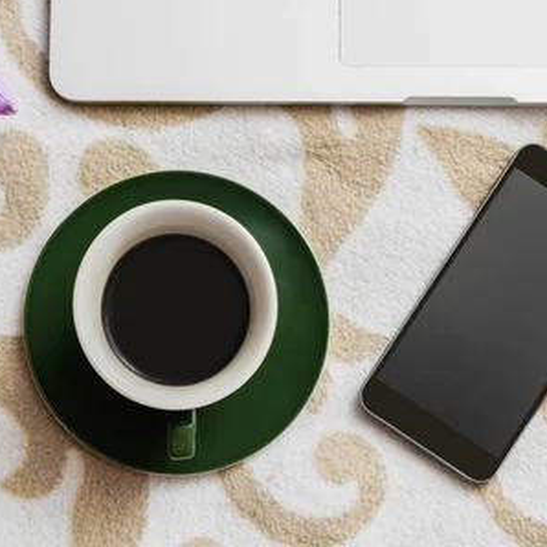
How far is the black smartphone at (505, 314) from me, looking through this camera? Roughly 31.7 in.
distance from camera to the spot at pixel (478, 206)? The camera is 32.1 in from the spot at pixel (478, 206).
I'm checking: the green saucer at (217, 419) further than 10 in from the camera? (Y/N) Y
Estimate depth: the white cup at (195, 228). Estimated at 30.2 in.
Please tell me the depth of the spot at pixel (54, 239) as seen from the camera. The depth is 31.8 in.
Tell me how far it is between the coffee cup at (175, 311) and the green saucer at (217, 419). Close to 2.2 in.
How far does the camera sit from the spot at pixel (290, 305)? It's 31.6 in away.
